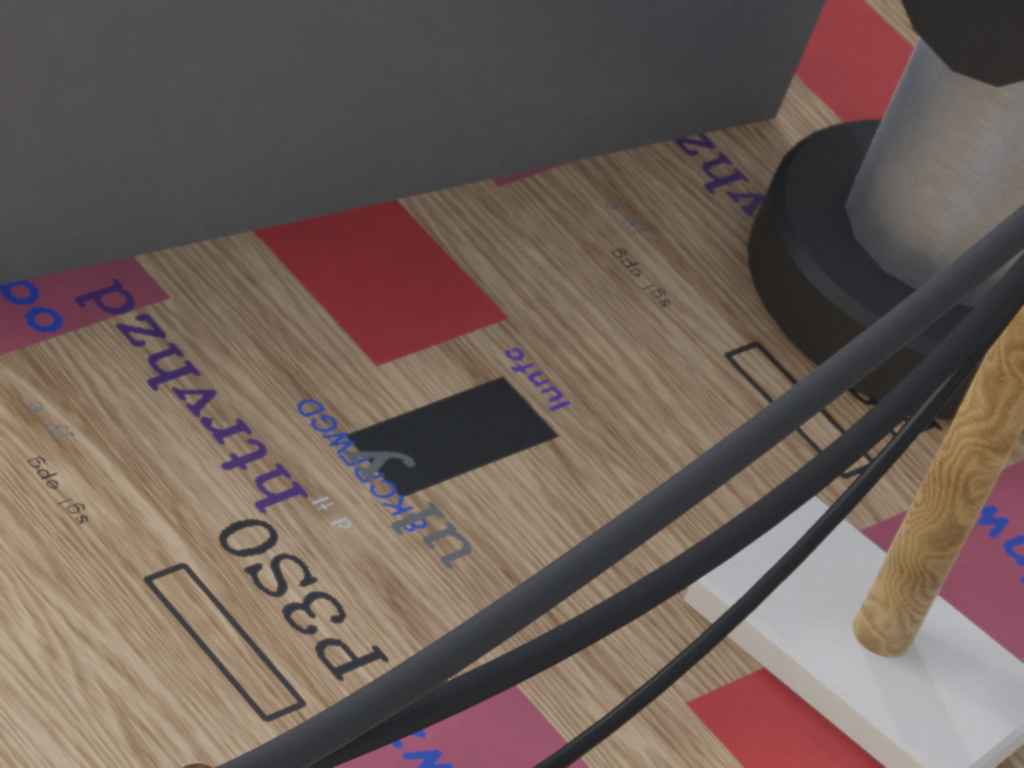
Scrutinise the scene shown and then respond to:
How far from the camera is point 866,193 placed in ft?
5.206

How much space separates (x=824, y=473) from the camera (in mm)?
1294

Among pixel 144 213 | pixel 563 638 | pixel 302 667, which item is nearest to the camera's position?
pixel 563 638

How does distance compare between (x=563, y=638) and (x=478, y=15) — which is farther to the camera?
(x=478, y=15)

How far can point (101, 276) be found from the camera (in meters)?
1.517

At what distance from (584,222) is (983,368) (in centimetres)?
25.5

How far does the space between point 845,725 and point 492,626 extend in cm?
33.5

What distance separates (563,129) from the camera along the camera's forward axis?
1617 mm

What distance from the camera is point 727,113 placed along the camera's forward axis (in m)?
1.669

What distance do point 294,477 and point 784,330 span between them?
214 mm

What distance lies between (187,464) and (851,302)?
25.7 centimetres

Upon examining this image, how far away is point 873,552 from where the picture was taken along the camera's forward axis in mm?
1506

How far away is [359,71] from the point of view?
1524 millimetres

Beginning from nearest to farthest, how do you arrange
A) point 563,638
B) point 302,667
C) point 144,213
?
point 563,638, point 302,667, point 144,213

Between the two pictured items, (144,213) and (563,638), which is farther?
(144,213)

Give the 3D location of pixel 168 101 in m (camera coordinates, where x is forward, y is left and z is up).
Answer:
(1.478, 0.115, 0.094)

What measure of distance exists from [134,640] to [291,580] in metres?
0.064

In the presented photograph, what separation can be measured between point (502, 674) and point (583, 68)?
0.461 m

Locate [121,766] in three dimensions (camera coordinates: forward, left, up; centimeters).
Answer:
(136.0, 12.0, -11.7)

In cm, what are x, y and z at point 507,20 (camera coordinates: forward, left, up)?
(155.0, 0.2, 12.7)

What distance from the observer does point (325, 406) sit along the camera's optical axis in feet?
4.929

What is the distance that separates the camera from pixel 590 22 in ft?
5.176
